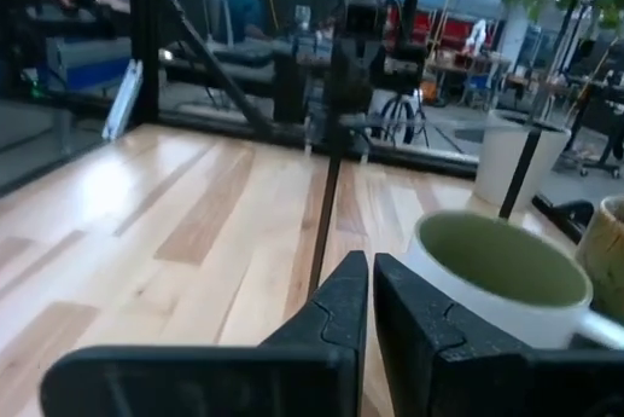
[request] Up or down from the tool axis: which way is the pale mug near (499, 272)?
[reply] down
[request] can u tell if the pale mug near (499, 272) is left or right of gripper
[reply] right
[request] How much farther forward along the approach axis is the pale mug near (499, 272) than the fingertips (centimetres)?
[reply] 12.0
